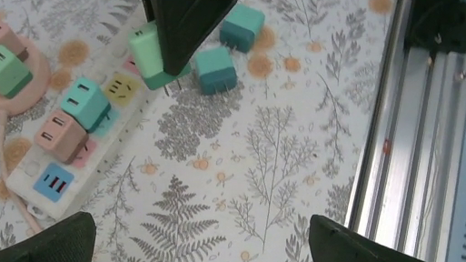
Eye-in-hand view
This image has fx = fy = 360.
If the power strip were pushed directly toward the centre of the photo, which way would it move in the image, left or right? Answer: right
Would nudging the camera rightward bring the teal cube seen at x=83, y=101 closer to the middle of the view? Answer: no
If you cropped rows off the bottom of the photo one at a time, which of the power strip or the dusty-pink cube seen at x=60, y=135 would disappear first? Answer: the power strip
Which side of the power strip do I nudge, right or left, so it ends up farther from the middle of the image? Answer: right
